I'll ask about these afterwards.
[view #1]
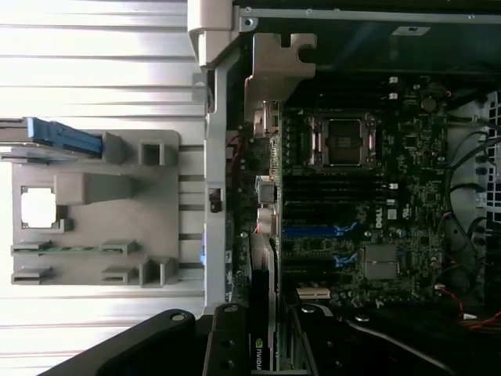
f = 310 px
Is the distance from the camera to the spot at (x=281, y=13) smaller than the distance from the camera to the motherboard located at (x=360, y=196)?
Yes.
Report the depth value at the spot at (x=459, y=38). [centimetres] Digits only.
29.8
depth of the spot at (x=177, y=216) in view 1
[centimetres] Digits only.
41.4
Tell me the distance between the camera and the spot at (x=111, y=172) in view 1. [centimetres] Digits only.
41.0
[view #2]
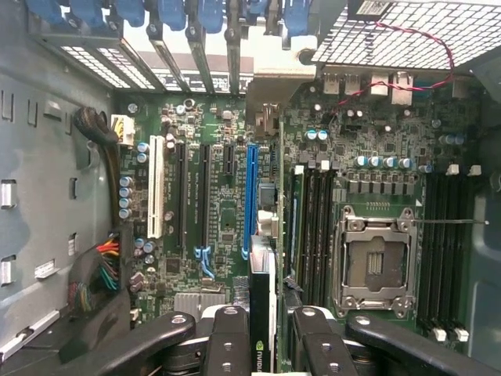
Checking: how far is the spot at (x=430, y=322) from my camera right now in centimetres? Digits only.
28.0
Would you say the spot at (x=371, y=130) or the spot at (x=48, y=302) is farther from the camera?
spot at (x=371, y=130)
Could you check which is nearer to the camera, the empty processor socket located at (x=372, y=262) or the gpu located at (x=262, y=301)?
gpu
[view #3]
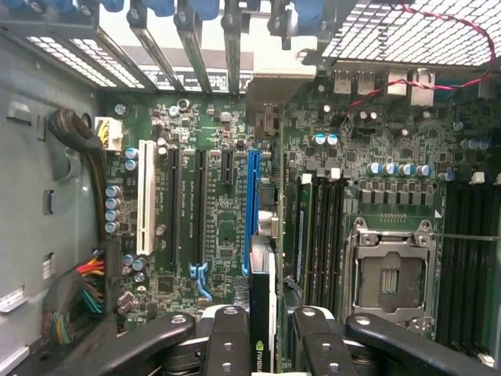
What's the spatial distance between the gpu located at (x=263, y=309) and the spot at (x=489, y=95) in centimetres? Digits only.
23.3
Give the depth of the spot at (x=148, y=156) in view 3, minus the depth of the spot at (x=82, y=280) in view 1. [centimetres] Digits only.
-17.9
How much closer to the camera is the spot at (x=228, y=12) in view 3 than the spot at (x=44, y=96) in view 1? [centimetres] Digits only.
28.0
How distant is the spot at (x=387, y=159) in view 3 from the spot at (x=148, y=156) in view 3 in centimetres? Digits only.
18.7
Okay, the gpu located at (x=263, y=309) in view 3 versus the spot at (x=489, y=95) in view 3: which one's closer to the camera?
gpu located at (x=263, y=309) in view 3
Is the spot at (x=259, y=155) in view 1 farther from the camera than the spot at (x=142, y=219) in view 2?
Yes.
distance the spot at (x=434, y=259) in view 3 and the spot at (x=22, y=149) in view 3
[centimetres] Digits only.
29.8
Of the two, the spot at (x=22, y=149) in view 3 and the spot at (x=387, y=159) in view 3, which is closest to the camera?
spot at (x=22, y=149) in view 3
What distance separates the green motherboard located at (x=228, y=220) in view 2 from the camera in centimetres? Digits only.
27.4
